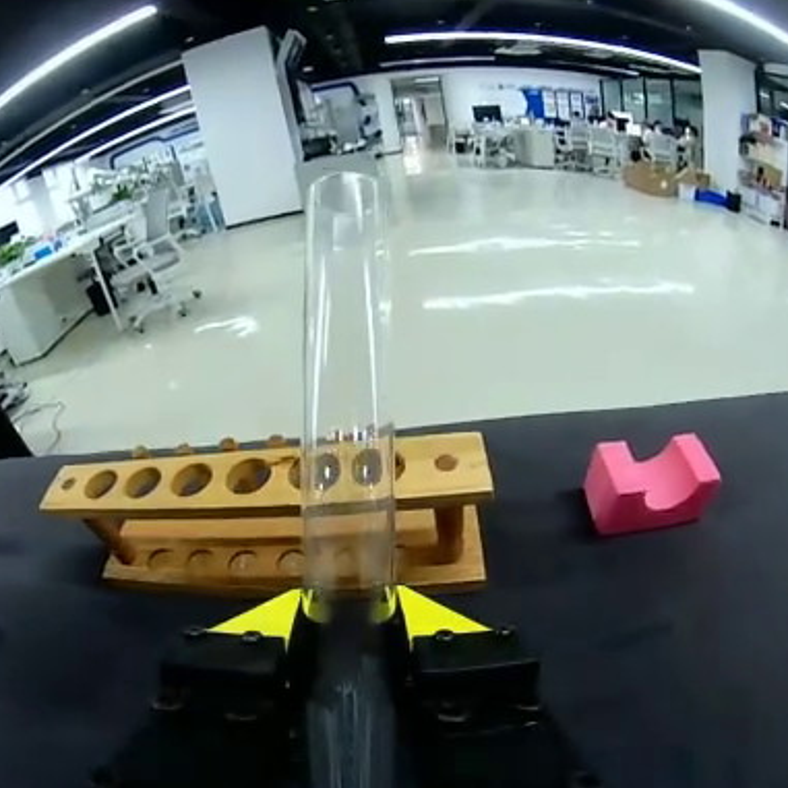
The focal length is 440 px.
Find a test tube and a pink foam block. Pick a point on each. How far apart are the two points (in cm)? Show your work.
Test tube: at (344, 470), depth ≈ 9.2 cm
Pink foam block: at (633, 495), depth ≈ 20.4 cm
Offset in the image plane ≈ 15.4 cm
Depth offset = 20.4 − 9.2 = 11.2 cm
Straight-line distance = √(offset in the image plane² + depth offset²) = √(15.4² + 11.2²) = 19.0 cm
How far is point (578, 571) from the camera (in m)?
0.21
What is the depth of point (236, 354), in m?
2.22
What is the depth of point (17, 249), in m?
2.91
